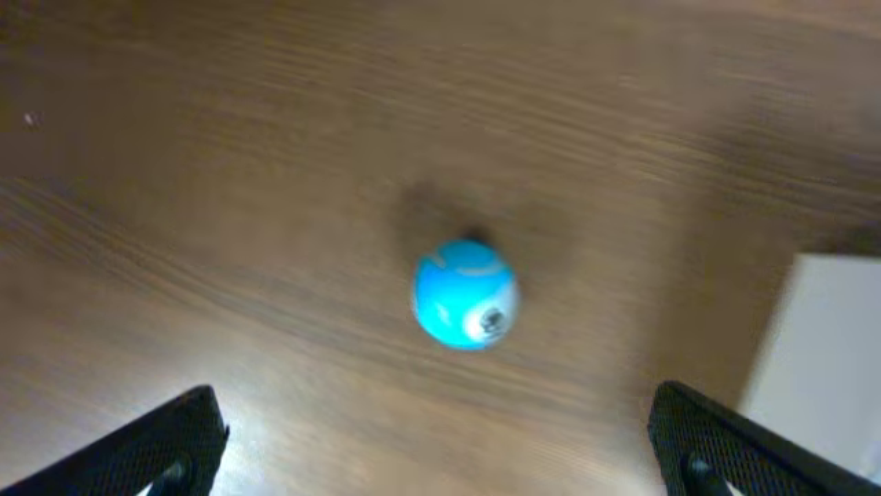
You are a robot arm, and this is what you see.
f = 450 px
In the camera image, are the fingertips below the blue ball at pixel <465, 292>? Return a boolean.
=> True
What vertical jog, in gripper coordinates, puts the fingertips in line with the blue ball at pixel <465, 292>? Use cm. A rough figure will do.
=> 5 centimetres down
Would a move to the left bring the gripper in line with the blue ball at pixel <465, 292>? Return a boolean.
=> False
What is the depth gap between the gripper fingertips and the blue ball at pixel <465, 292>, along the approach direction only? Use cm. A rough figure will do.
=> 13 centimetres
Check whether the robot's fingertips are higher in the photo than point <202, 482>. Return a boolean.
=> True
